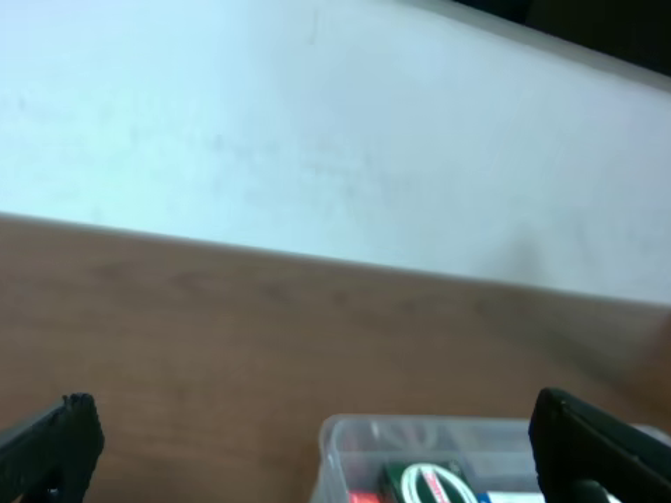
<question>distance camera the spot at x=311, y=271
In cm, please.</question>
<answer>Estimated at 64.6 cm.</answer>
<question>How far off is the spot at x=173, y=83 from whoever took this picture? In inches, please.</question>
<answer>Its depth is about 20.0 in.</answer>
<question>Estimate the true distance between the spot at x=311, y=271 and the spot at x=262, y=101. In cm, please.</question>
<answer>Around 23.8 cm, point to point.</answer>
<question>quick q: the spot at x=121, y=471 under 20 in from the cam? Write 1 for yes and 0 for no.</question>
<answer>1</answer>
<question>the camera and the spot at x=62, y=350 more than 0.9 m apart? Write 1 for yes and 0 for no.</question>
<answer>0</answer>
